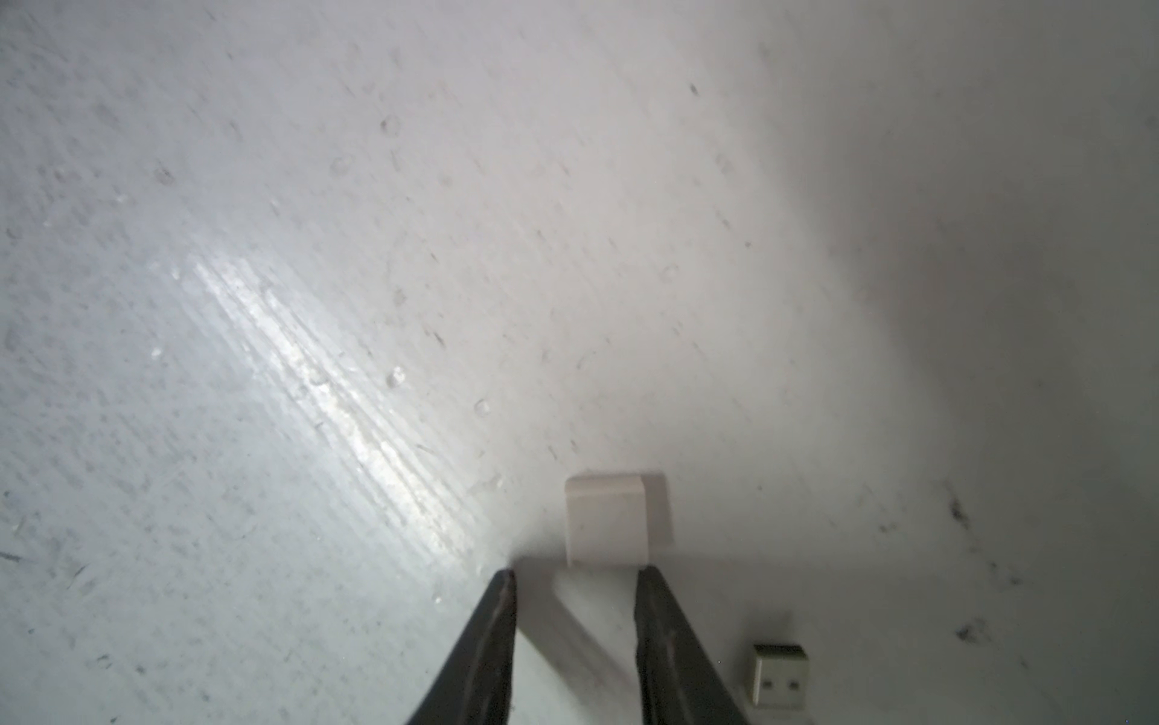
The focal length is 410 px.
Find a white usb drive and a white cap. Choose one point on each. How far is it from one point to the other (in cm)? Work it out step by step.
White usb drive: at (779, 675), depth ≈ 9.4 cm
White cap: at (605, 521), depth ≈ 9.1 cm
Gap across the image ≈ 5.3 cm
Depth gap = 9.4 - 9.1 = 0.3 cm
Total distance = √(gap across the image² + depth gap²) = √(5.3² + 0.3²) = 5.3 cm
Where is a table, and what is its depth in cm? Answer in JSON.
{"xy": [314, 251], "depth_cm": 8.5}
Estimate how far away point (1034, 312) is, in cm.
8.6
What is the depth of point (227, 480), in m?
0.093
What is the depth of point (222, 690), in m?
0.100
